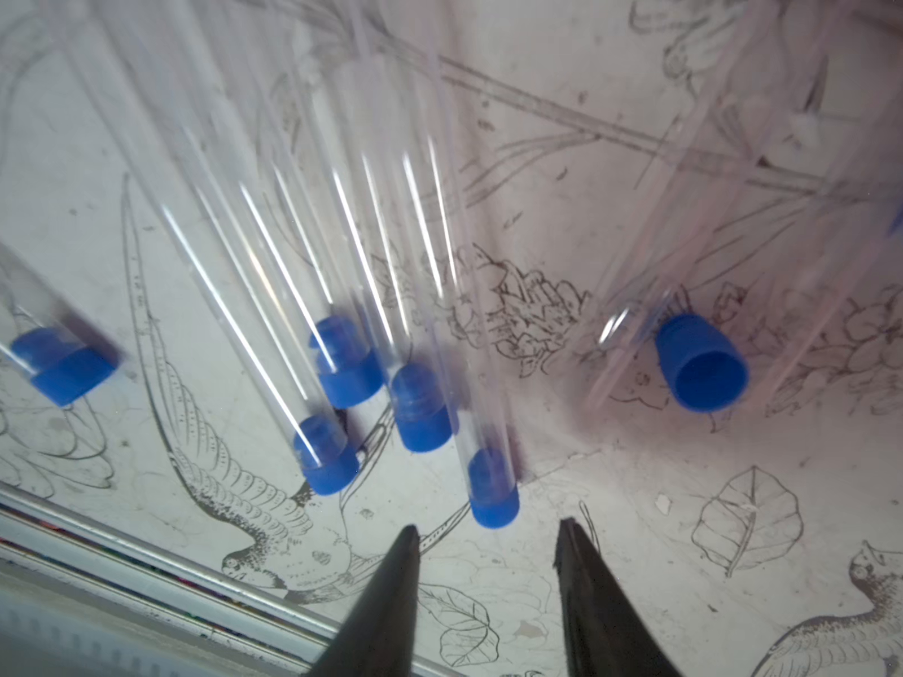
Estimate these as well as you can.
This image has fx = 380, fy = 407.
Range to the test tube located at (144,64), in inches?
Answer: 3.2 inches.
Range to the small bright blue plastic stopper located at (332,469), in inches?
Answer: 4.5 inches.
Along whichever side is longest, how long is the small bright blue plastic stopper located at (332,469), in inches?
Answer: 0.9 inches.
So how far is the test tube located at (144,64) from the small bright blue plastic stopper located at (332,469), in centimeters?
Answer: 10.2 centimeters.
